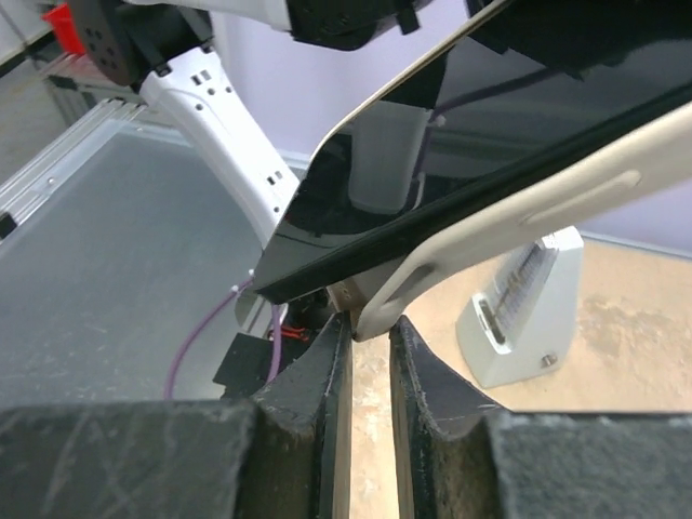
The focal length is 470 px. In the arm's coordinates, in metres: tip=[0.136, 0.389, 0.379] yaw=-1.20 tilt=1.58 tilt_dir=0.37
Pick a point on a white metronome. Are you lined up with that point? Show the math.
White metronome: pixel (517, 319)
Where the gripper would land if it went straight down: (372, 348)
Offset right in the image ≈ 0.148 m
Offset up in the image ≈ 0.199 m
Image right, in the arm's axes = (cos(yaw), sin(yaw)) = (cos(-1.20), sin(-1.20)) = (0.362, -0.932)
Image up, in the arm's axes = (-sin(yaw), cos(yaw)) = (0.932, 0.362)
Move = offset right × image right + offset up × image up = 0.148 × (0.362, -0.932) + 0.199 × (0.932, 0.362) = (0.239, -0.066) m
New position = tip + move = (0.136, 0.389) + (0.239, -0.066) = (0.375, 0.323) m
Length of the move = √(0.239² + (-0.066)²) = 0.248 m
Lined up (within 0.02 m)? 0.248 ≥ 0.02, so no
